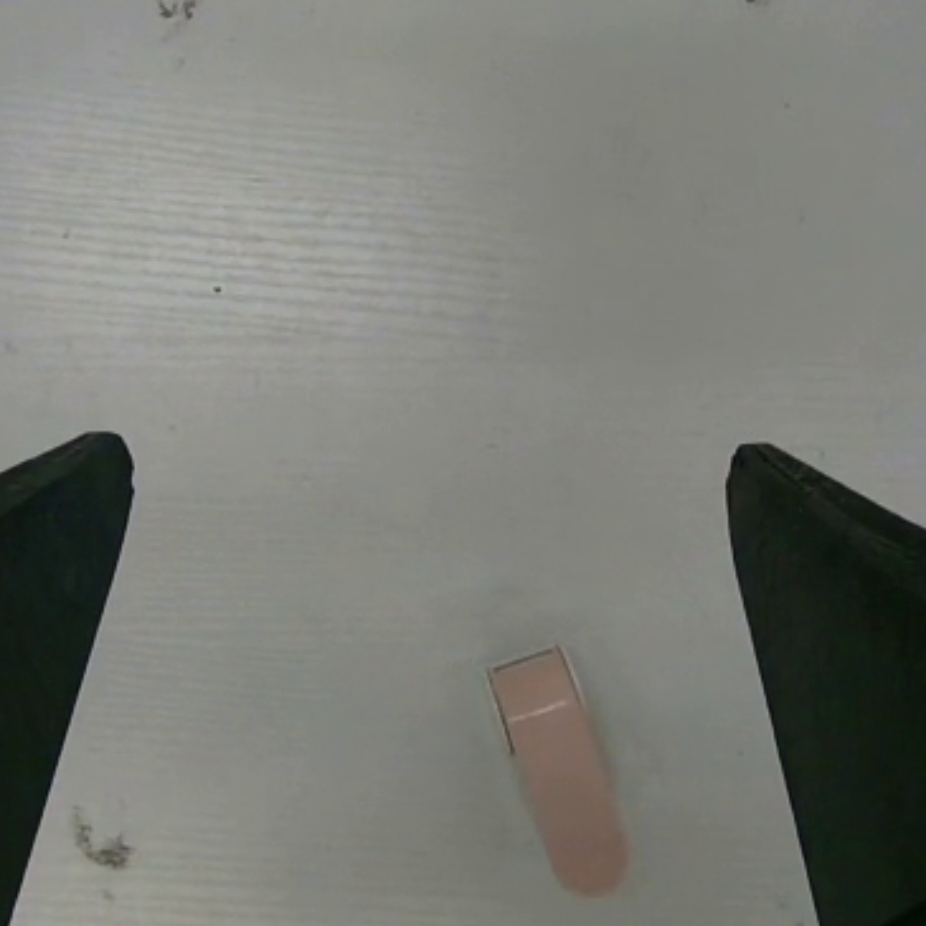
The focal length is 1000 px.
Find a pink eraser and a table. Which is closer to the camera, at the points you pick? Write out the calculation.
Pink eraser: pixel (559, 767), depth ~ 27.7 cm
Table: pixel (422, 102), depth ~ 33.7 cm
Comparison: 27.7 < 33.7
Closer: pink eraser
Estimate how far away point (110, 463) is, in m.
0.145
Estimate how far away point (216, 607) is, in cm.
31.0
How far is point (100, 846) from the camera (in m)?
0.298
